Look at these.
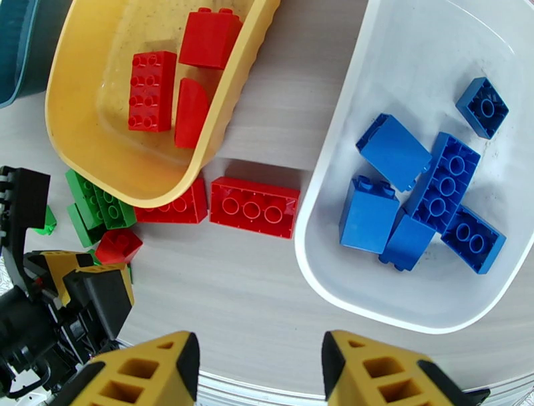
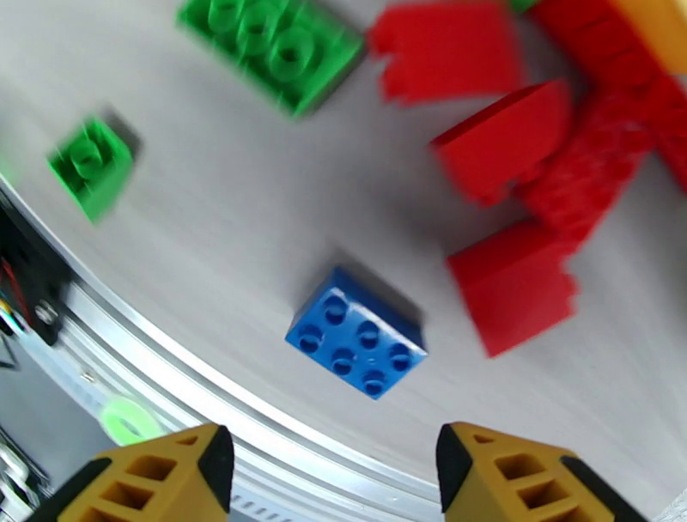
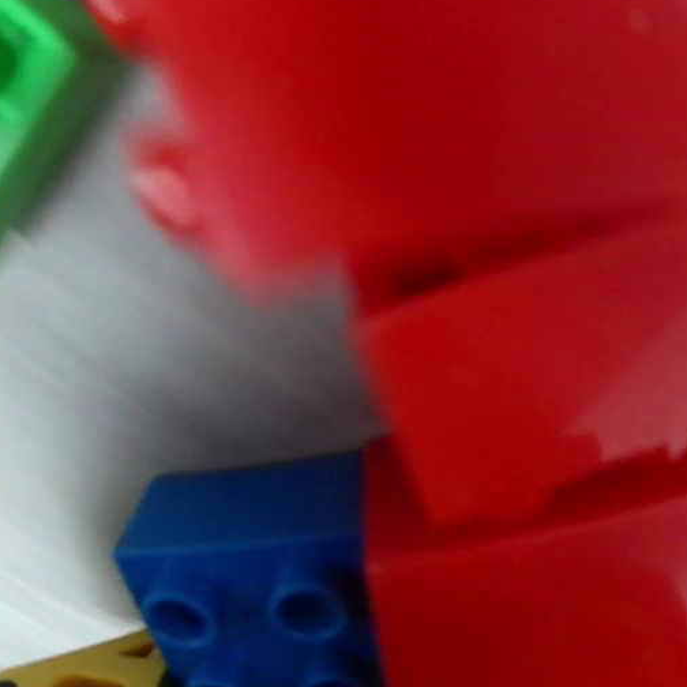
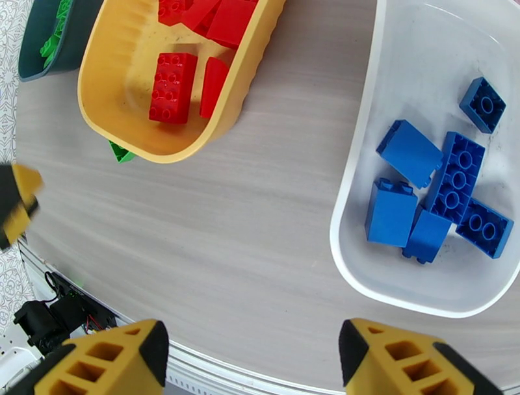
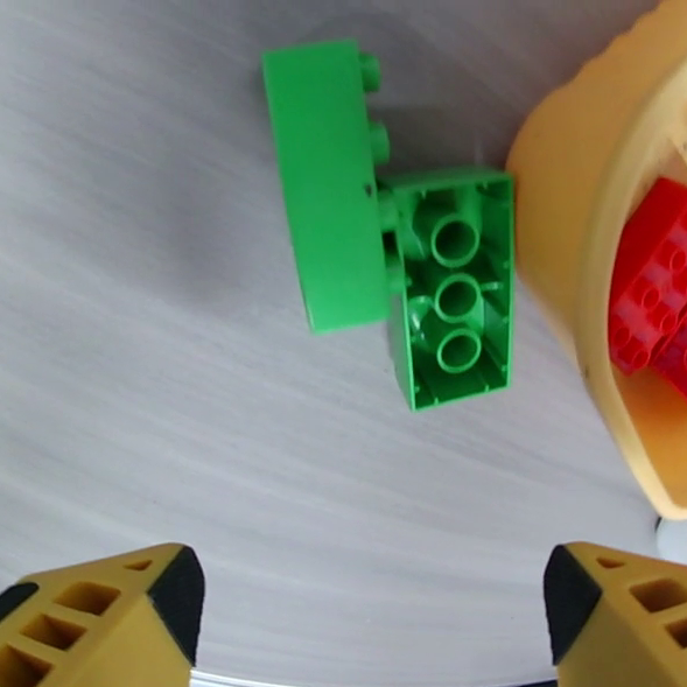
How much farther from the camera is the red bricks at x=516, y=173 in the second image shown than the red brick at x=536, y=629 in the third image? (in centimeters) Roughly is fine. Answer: 5 centimeters
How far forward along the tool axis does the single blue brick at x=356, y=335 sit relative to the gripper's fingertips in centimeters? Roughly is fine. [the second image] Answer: 5 centimeters
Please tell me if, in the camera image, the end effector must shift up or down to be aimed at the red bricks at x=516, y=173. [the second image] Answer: up
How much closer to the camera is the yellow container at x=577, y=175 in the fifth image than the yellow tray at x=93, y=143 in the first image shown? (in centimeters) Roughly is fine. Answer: 11 centimeters
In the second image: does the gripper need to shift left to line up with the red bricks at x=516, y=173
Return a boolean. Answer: false
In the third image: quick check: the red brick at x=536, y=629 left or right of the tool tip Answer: right
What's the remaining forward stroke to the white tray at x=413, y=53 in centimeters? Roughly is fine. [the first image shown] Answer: 13 centimeters
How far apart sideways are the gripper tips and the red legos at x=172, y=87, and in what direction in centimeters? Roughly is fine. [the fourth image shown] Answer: left by 8 centimeters
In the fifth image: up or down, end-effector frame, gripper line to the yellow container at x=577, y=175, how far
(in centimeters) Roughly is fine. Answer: up by 7 centimeters
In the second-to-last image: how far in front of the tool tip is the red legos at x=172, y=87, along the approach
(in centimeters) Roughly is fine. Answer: 18 centimeters
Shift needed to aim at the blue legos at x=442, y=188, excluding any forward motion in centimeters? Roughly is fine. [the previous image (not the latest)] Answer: right by 13 centimeters and up by 2 centimeters
